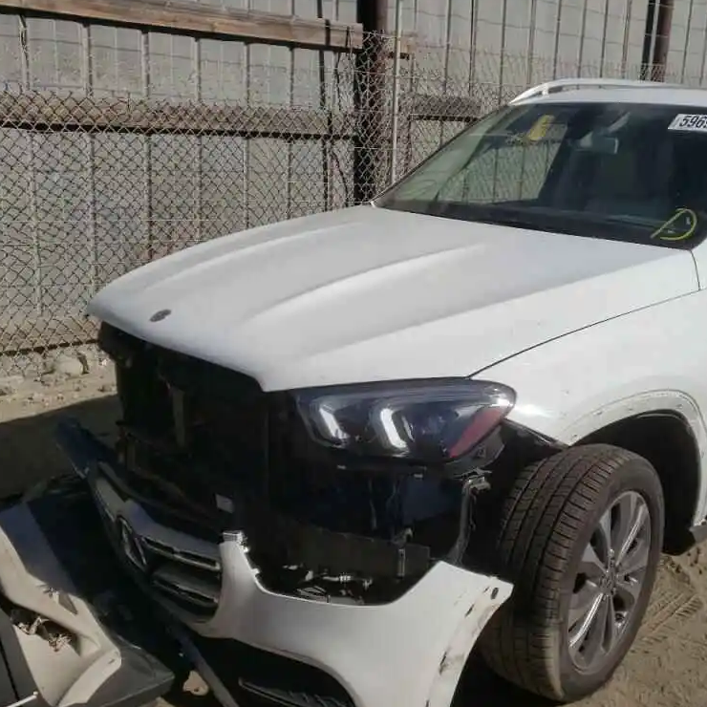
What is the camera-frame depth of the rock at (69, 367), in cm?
584.4
